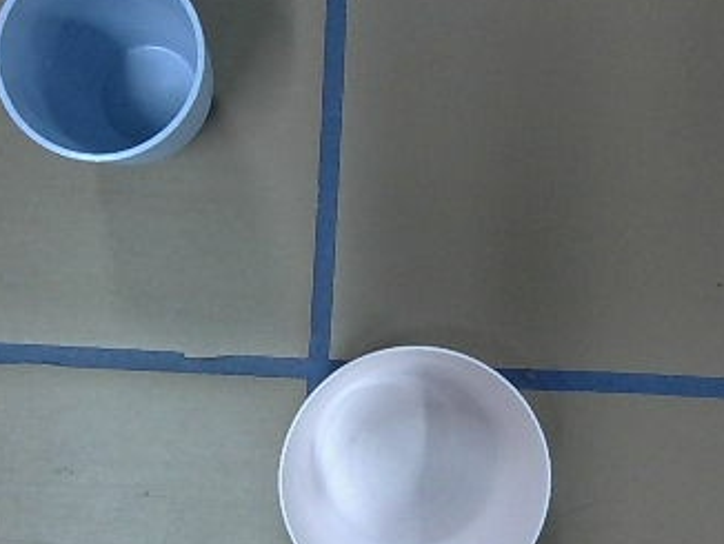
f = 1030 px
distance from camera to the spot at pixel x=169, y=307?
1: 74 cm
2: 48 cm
2
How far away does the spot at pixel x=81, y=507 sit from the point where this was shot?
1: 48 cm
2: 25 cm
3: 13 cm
1
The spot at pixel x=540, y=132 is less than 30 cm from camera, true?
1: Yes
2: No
2
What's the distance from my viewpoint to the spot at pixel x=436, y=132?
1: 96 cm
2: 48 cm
2
